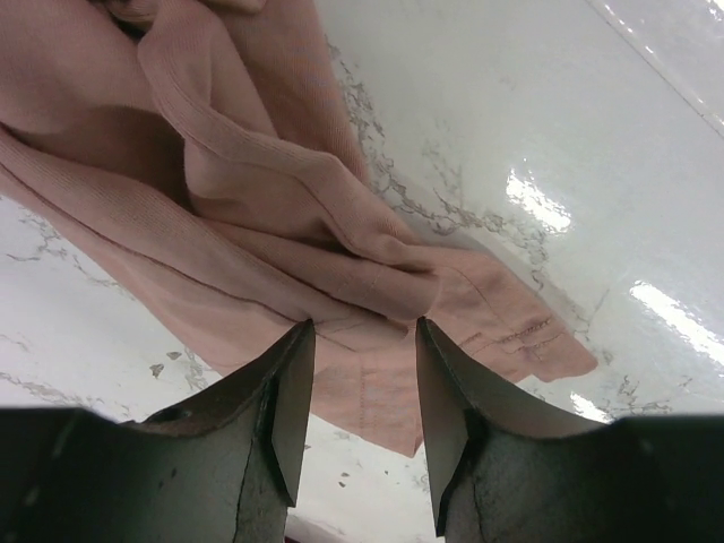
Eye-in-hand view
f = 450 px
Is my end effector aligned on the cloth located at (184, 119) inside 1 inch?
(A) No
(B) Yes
A

